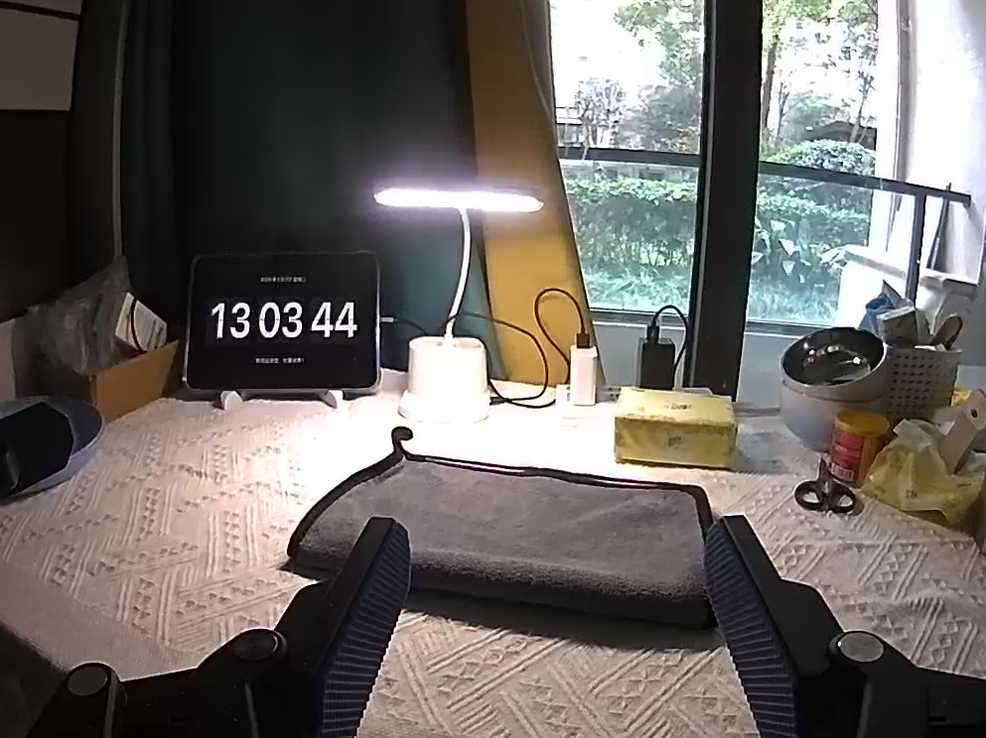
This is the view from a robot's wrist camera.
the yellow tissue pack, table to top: 4.7 centimeters.
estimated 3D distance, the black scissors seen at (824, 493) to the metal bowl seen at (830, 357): 18.8 centimeters.
